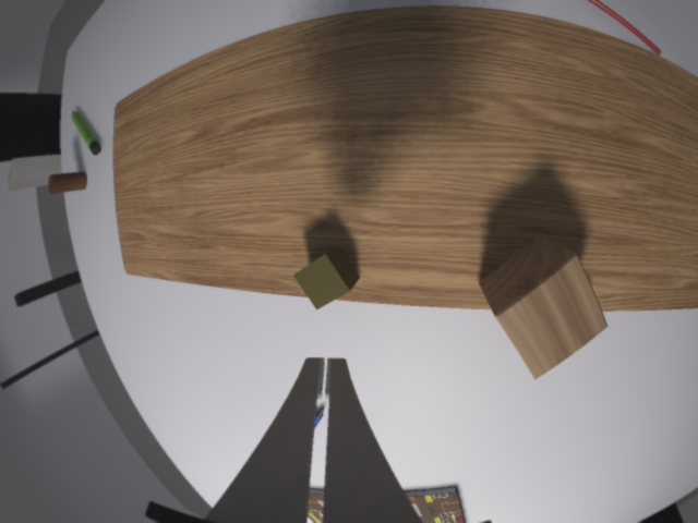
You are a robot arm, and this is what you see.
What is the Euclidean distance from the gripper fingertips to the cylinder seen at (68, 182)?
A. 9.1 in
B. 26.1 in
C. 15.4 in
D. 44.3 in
C
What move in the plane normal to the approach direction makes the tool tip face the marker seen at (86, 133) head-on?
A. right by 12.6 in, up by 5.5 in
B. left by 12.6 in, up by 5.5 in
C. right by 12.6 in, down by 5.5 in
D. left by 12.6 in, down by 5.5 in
B
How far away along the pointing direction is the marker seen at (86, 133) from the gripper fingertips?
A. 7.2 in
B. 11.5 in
A
